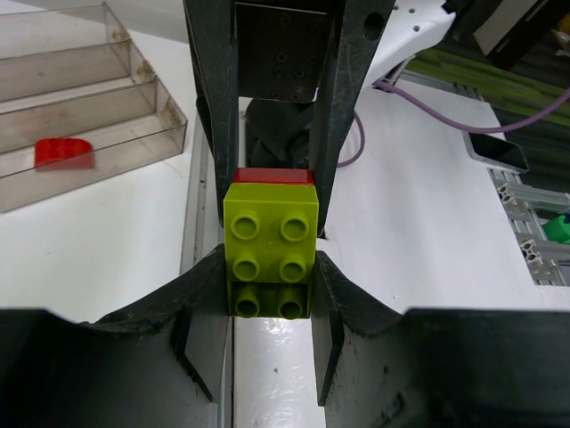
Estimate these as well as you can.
nearest to cam (pixel x=150, y=44|the yellow-green brick @ x=272, y=245): yellow-green brick @ x=272, y=245
dist the yellow-green brick @ x=272, y=245 to the green scrap @ x=557, y=227 (mm): 750
pixel x=191, y=122 range from camera (mm): 525
depth at the green scrap @ x=557, y=227 (mm): 660
